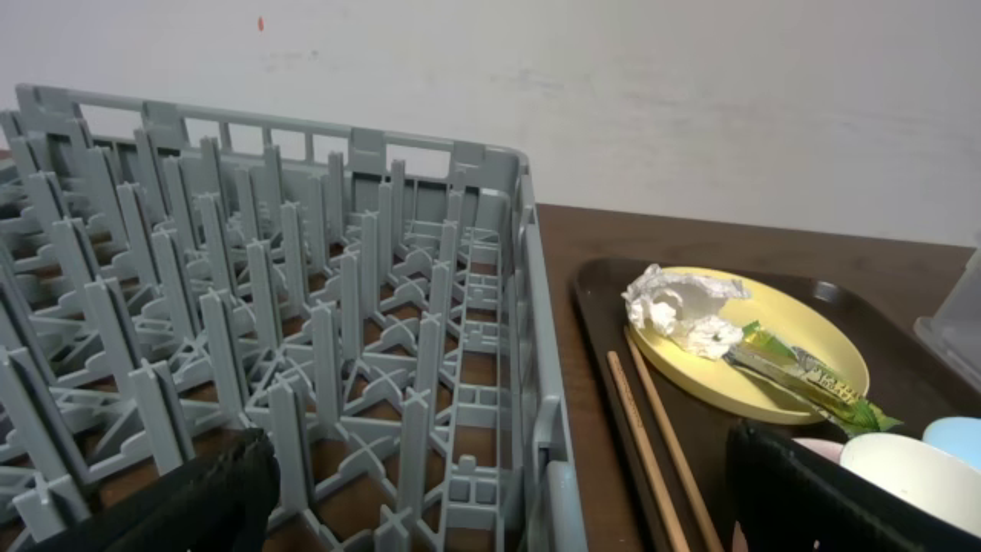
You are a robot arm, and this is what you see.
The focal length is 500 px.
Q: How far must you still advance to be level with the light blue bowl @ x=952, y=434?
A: 14.2 centimetres
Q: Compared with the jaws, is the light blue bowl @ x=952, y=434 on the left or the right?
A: right
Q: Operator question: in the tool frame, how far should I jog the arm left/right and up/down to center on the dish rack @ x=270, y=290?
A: left by 14.1 centimetres, then down by 7.3 centimetres
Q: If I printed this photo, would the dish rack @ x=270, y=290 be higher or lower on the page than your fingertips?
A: higher
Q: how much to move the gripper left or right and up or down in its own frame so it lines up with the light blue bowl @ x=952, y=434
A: right by 26.0 centimetres, then down by 13.1 centimetres
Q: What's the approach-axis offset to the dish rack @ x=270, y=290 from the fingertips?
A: 20.5 centimetres
